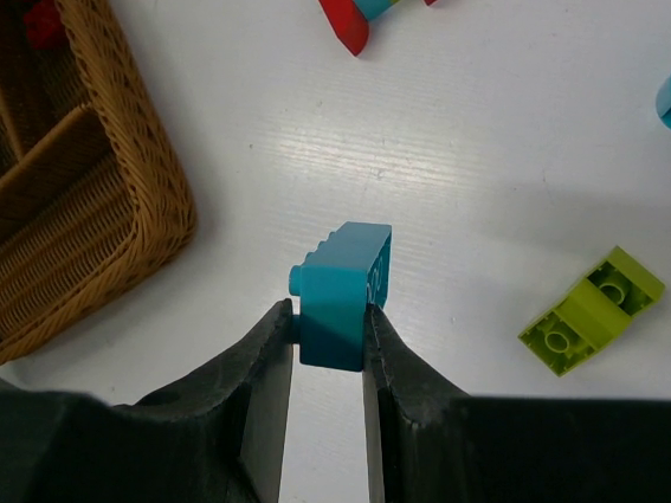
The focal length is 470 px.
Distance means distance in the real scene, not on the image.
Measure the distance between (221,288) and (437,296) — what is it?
0.170 metres

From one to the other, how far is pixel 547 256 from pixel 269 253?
19.3 cm

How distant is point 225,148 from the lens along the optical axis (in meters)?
0.368

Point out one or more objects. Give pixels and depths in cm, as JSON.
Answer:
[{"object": "teal brick", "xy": [342, 288], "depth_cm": 13.1}, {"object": "lime-green brick", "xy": [591, 311], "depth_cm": 23.5}]

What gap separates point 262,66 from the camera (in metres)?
0.355

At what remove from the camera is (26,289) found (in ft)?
1.472

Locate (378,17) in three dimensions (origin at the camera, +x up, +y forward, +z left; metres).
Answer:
(0.161, 0.318, -0.029)

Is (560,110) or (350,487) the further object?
(350,487)

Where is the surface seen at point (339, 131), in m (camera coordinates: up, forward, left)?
(0.084, 0.329, -0.002)

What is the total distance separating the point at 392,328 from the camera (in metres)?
0.118

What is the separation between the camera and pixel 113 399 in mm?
416

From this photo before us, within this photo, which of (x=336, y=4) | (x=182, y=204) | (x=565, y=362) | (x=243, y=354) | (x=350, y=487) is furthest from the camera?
(x=182, y=204)

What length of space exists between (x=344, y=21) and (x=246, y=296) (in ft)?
0.674

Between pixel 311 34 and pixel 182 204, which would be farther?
pixel 182 204

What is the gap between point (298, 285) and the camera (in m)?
0.138

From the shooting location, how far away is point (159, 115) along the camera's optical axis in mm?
395

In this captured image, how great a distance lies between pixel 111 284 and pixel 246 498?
307 millimetres

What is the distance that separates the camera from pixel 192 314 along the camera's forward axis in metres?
0.380
